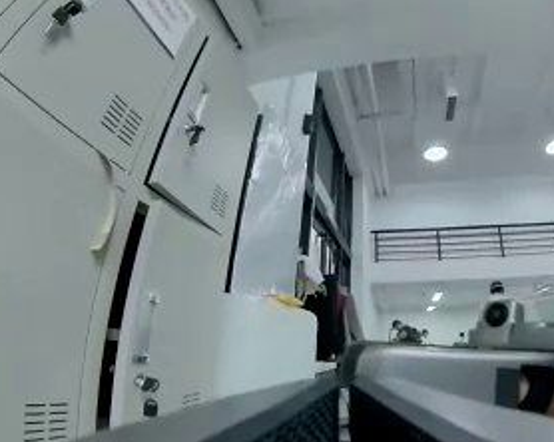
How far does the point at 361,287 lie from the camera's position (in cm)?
538.0

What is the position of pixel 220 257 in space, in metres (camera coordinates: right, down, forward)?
(-0.132, 0.084, 0.701)

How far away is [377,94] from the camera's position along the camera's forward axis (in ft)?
15.19

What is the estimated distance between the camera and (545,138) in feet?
13.84

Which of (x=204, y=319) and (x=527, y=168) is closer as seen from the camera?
(x=204, y=319)

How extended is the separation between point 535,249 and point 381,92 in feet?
15.24

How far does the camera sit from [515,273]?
16.317 feet

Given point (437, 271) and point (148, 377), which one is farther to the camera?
point (437, 271)

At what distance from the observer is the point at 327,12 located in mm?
1550

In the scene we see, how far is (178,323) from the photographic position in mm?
541

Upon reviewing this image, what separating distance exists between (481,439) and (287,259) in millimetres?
1094

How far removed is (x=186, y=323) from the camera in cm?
56.5

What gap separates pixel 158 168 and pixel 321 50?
1.39m

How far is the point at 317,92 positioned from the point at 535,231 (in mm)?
5394

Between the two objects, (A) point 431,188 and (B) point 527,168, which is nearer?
(B) point 527,168

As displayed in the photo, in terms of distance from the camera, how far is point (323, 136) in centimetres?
474.9

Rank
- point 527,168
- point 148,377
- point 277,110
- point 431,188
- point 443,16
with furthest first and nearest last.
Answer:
point 431,188 → point 527,168 → point 277,110 → point 443,16 → point 148,377

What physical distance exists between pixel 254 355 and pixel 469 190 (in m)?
6.95

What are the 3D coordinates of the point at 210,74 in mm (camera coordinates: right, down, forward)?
(-160, -332, 668)

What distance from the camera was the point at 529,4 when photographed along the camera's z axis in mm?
1039

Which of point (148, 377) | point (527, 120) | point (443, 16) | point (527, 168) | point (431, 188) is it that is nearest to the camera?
point (148, 377)

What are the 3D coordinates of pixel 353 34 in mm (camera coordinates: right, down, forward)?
(362, -981, 1409)

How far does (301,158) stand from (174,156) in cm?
85.1
